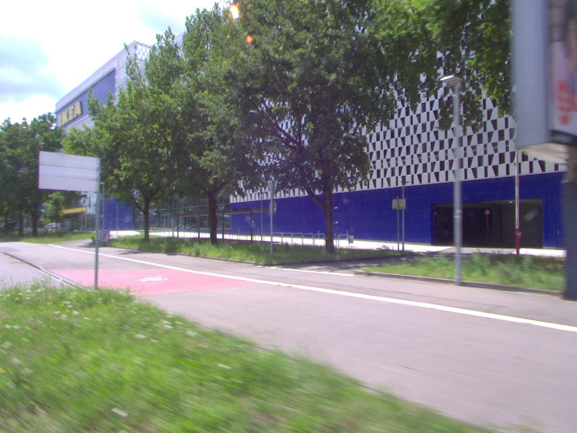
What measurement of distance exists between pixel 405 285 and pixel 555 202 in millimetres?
20398

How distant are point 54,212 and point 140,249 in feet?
85.9

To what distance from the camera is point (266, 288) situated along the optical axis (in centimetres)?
943

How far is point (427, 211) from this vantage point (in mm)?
30504

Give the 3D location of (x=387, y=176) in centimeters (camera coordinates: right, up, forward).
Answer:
(825, 322, 3305)

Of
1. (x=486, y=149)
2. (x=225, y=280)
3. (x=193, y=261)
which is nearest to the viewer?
(x=225, y=280)

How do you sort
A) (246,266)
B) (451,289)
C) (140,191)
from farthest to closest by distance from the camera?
(140,191)
(246,266)
(451,289)

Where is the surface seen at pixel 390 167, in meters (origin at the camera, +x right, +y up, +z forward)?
(8.42, 3.85, 32.91)

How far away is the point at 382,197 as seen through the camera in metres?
33.5

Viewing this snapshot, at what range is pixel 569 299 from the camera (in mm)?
7267

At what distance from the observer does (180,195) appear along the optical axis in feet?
127

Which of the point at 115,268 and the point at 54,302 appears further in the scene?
the point at 115,268

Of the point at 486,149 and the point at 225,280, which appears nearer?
the point at 225,280

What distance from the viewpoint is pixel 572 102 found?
6.40 meters

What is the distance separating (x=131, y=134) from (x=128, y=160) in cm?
194

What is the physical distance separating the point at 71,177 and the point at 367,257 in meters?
13.1

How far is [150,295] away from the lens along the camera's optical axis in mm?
9500

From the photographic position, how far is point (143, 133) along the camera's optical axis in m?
25.7

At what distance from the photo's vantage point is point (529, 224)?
32.6m

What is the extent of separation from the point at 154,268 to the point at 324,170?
9.00 metres

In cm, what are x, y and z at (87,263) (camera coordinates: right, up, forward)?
(-839, -189, 1740)

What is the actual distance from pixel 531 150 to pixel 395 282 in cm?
463

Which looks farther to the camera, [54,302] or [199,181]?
[199,181]
